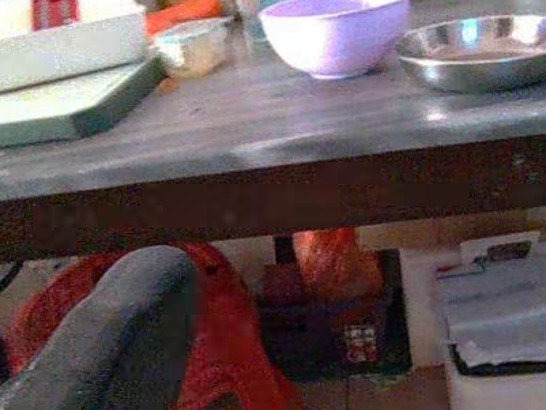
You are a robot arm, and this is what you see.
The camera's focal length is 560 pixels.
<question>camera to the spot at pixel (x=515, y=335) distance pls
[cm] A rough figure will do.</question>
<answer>Somewhere near 80 centimetres.</answer>
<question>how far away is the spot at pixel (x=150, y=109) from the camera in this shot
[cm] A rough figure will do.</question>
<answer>The camera is 56 centimetres from the spot at pixel (x=150, y=109).</answer>
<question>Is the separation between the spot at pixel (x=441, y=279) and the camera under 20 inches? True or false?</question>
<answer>false</answer>
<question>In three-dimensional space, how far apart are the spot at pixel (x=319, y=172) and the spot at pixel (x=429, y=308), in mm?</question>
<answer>715 millimetres or so.</answer>
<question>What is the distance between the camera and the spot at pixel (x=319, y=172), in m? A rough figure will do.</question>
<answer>Around 0.41 metres.</answer>
